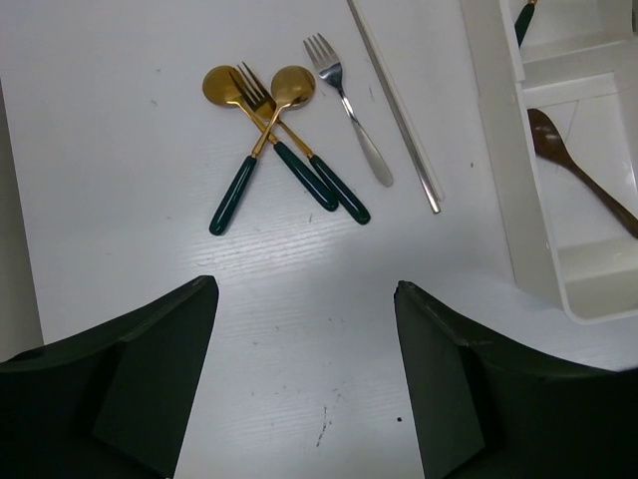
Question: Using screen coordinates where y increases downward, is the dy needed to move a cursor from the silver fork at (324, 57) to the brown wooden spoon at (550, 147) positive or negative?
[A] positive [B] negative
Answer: A

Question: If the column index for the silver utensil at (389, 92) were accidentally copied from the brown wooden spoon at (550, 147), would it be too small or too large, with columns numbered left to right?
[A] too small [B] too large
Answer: B

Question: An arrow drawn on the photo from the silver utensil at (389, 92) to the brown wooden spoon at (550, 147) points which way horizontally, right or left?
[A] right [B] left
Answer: A

